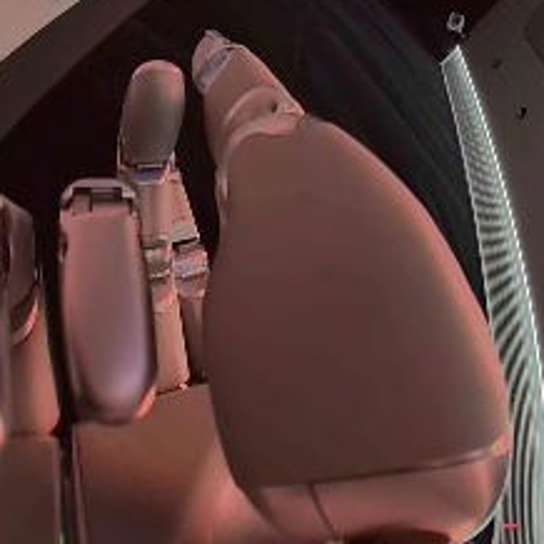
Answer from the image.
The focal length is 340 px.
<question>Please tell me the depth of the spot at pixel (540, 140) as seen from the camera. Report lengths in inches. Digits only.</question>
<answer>55.7</answer>
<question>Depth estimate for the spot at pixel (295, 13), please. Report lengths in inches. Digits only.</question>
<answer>50.8</answer>
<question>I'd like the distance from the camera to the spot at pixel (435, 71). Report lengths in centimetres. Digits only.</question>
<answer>233.4</answer>
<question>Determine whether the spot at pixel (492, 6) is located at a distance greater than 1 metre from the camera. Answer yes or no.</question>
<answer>Yes</answer>
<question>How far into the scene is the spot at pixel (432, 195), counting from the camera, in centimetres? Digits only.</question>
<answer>145.7</answer>
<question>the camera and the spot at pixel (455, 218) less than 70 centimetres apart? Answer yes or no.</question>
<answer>No</answer>
